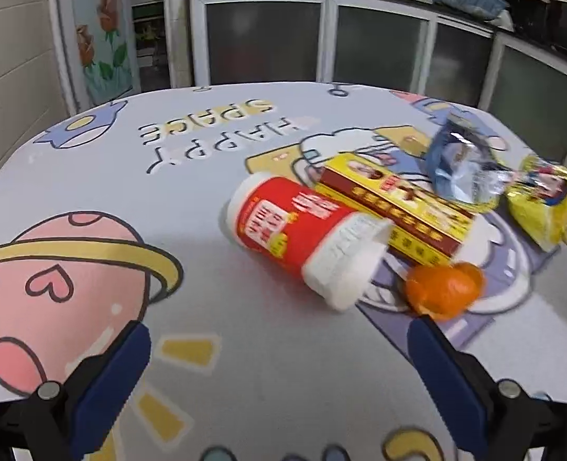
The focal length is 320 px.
Give the 3D distance separating the surface at (172, 121) and the surface at (6, 235).
23.5 cm
Give the 3D distance separating the surface at (58, 49) and the surface at (389, 292).
201.1 cm
Give the 3D distance separating the surface at (471, 328) and the surface at (186, 237).
21.0 cm
Estimate depth: the surface at (172, 121).
36.5 cm
